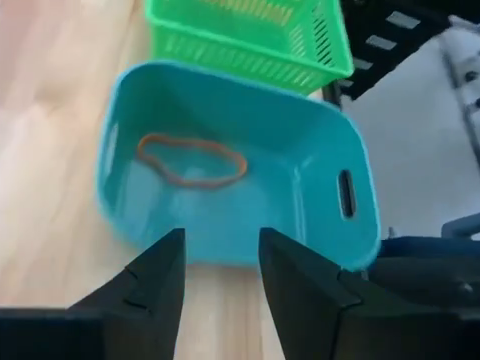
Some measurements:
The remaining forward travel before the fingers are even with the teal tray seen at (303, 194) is 11.6 cm.
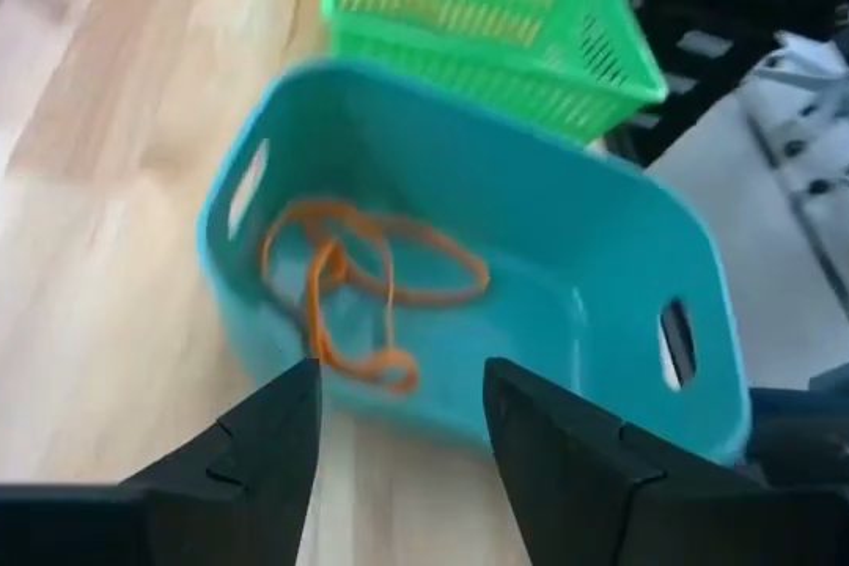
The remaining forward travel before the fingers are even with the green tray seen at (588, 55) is 19.0 cm.
